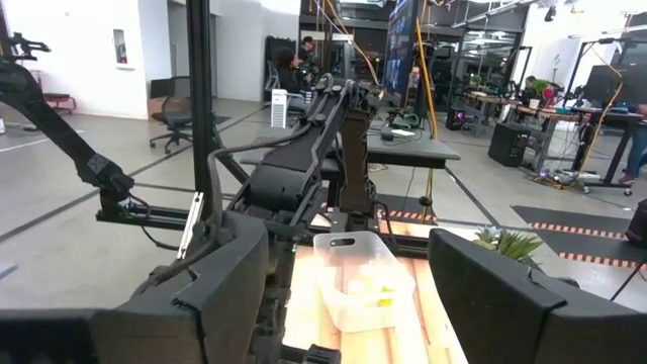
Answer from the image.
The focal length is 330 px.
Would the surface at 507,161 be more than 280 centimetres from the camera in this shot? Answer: Yes.
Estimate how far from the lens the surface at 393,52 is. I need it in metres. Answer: It's 1.296 metres away.
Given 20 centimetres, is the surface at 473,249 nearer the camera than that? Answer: Yes.
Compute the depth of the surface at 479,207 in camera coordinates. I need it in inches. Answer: Looks like 125.1 inches.
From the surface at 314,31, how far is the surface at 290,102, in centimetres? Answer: Approximately 205.4 centimetres.
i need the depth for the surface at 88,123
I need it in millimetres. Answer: 4981 millimetres.
